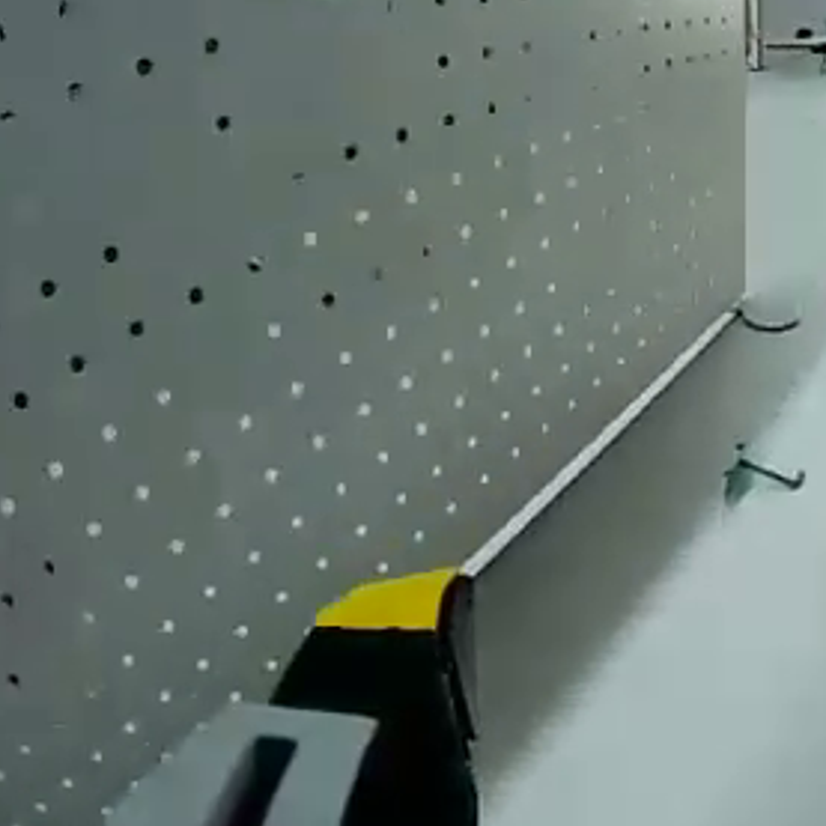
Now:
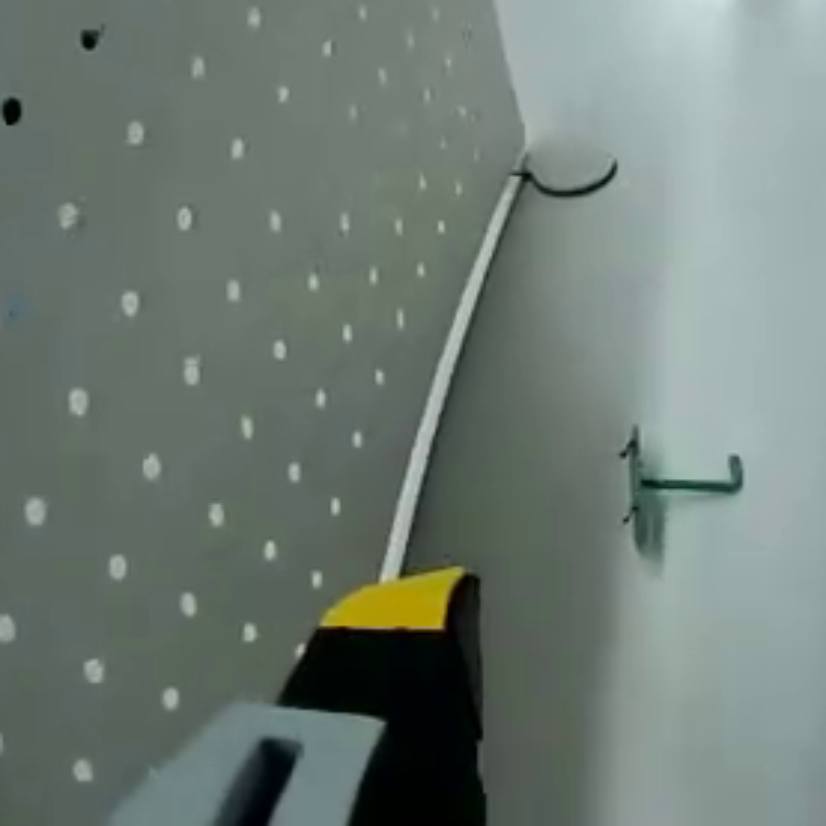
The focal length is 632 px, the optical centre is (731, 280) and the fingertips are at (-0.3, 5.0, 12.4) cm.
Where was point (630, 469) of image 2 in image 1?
[739, 457]
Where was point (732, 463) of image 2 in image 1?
[799, 474]
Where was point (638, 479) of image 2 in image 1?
[739, 459]
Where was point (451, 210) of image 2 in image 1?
[672, 319]
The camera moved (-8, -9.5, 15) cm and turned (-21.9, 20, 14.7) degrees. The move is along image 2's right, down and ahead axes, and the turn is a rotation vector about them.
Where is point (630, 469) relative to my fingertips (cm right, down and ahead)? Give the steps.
Same point in image 1: (739, 457)
Lens distortion: small
Corrected for the turn = (739, 457) rotated by (21.9, -20, -14.7) degrees = (528, 235)
Shift in y = 235 − 469 = -234 px
Pixels from centre = 235 − 280 = -45 px
Depth = (focal length × move down − pixels from centre × move ahead) ÷ shift = (632 × (-9.5) − (-45) × 15) ÷ (-234) = (-6004 − (-675)) ÷ (-234) = -5329 ÷ (-234) = 22.8 cm
Right of the camera ≈ -3.8 cm
Down from the camera ≈ 7.1 cm
Offset = (right, down, depth) − fingertips = (-3.8, 7.1, 22.8) − (-0.3, 5.0, 12.4) = (-3.5, 2.1, 10.4) cm
Would closing now pinch that exact spot? no
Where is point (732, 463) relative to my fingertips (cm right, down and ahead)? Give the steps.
Same point in image 1: (799, 474)
Lens distortion: small
Corrected for the turn = (799, 474) rotated by (21.9, -20, -14.7) degrees = (592, 233)
Shift in y = 233 − 463 = -230 px
Pixels from centre = 233 − 280 = -47 px
Depth = (focal length × move down − pixels from centre × move ahead) ÷ shift = (632 × (-9.5) − (-47) × 15) ÷ (-230) = (-6004 − (-705)) ÷ (-230) = -5299 ÷ (-230) = 23.0 cm
Right of the camera ≈ 0.0 cm
Down from the camera ≈ 6.9 cm
Offset = (right, down, depth) − fingertips = (0.0, 6.9, 23.0) − (-0.3, 5.0, 12.4) = (0.3, 1.9, 10.6) cm
Would closing now pinch that exact spot? no
